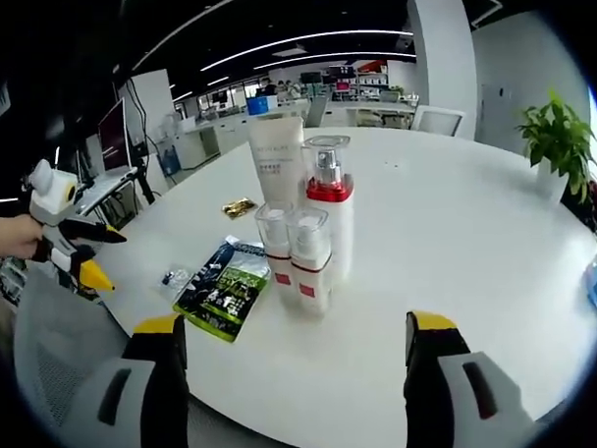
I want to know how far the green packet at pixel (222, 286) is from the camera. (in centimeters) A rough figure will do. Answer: 25 cm.
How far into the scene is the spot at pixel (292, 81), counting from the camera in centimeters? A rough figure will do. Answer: 482 cm.
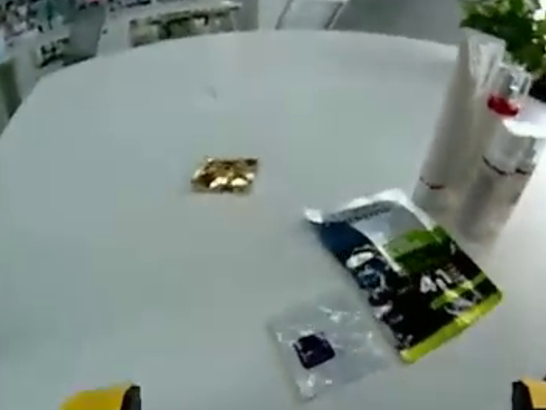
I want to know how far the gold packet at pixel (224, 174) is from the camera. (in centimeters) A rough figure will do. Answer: 34 cm.
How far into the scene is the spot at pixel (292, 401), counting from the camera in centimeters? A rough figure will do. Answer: 17 cm.
